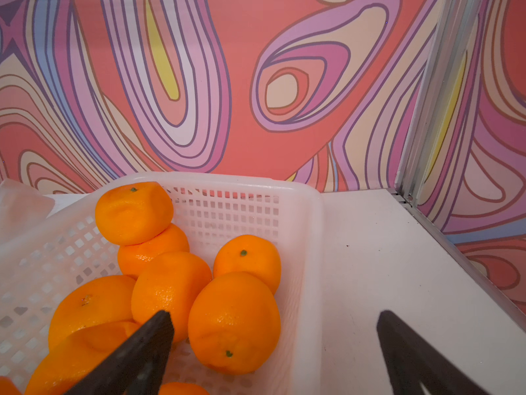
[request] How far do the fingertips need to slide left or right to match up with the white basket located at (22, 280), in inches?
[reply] For the white basket located at (22, 280): 7.7 inches left.
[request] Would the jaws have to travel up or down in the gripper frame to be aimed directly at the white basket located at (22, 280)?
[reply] In the gripper's own frame, pointing straight at the white basket located at (22, 280) requires the gripper to move down.
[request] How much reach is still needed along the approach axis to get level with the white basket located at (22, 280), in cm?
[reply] 6.2 centimetres.
